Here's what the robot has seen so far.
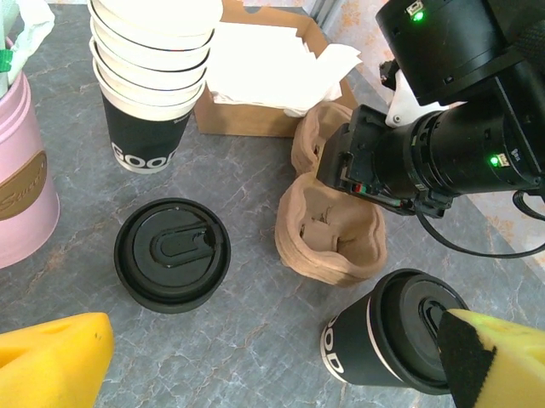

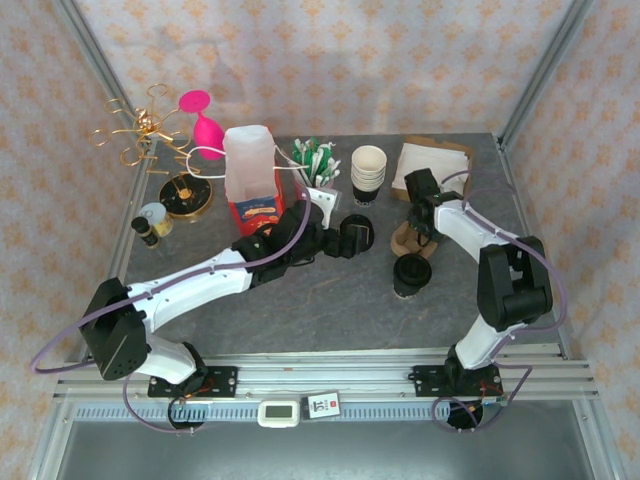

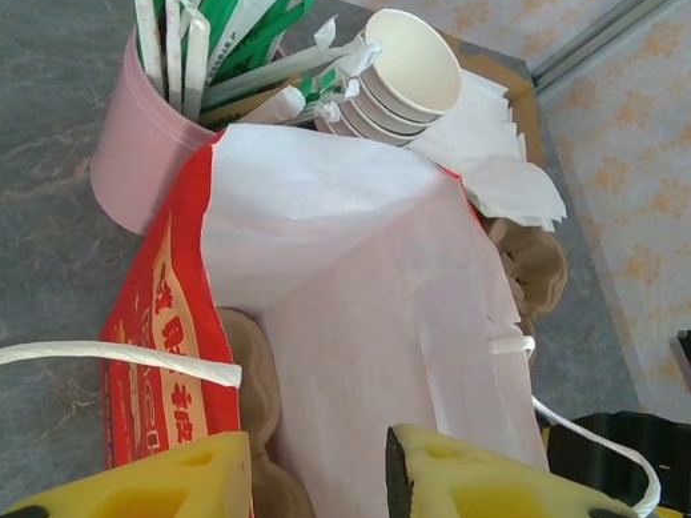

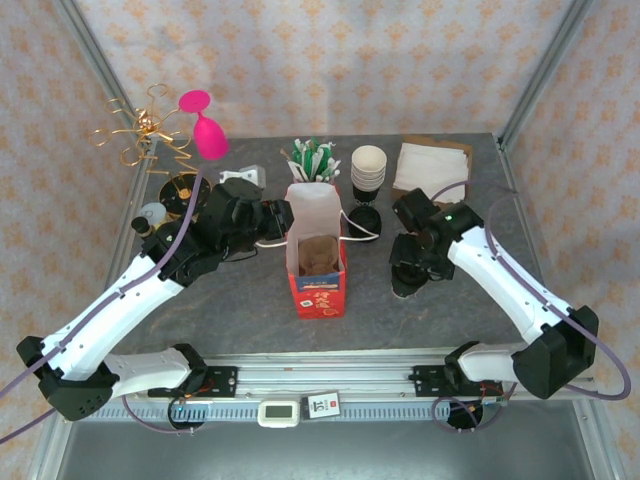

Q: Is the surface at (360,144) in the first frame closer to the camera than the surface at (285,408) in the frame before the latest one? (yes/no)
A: Yes
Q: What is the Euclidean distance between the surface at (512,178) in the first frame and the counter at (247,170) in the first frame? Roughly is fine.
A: 0.28 m
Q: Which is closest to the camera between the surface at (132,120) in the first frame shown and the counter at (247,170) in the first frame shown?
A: The surface at (132,120) in the first frame shown
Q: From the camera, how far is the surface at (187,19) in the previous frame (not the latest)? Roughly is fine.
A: 0.25 m
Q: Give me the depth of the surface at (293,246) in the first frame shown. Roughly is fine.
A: 0.29 m
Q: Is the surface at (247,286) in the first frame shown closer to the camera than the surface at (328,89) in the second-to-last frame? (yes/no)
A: No
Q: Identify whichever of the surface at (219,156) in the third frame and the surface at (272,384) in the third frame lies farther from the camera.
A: The surface at (272,384) in the third frame
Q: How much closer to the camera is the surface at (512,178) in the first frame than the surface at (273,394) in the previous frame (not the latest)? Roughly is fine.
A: 0.19 m
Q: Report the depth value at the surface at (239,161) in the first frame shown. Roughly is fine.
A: 0.41 m
